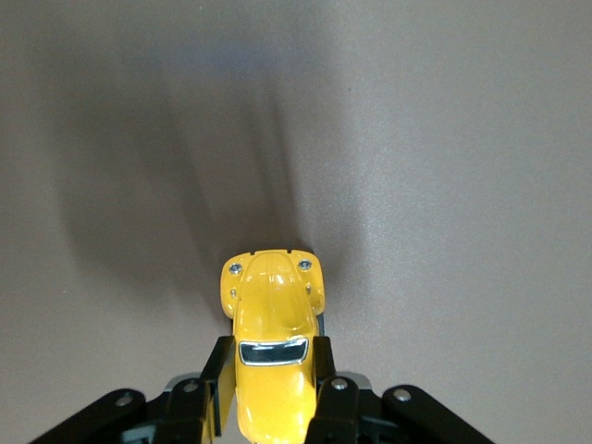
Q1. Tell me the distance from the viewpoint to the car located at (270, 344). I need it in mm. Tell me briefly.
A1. About 139 mm from the camera.

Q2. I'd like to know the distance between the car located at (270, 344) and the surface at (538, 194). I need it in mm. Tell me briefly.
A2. Approximately 138 mm.

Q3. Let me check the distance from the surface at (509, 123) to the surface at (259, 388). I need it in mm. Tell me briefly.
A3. Roughly 153 mm.

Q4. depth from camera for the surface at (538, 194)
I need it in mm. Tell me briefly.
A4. 163 mm or so.

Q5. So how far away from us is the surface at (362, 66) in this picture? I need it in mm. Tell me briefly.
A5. Depth: 150 mm.

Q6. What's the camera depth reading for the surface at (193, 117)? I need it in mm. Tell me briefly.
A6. About 156 mm.

